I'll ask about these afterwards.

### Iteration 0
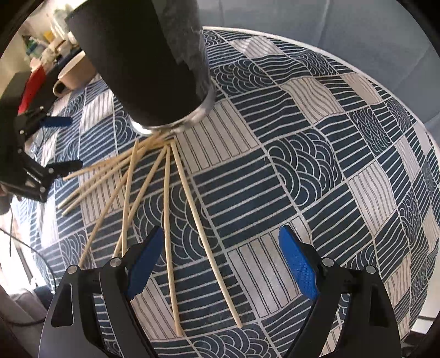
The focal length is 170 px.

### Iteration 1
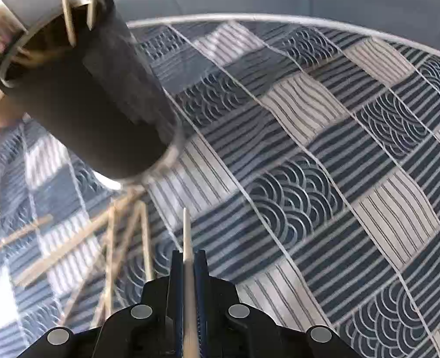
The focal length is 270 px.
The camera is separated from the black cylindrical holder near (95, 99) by 16.3 cm.
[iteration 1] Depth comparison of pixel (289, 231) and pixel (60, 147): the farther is pixel (60, 147).
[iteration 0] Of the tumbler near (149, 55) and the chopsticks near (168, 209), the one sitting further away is the chopsticks.
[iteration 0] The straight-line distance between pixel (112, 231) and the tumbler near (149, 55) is 17.0 cm.
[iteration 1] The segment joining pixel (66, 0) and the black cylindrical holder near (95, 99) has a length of 10.5 cm.
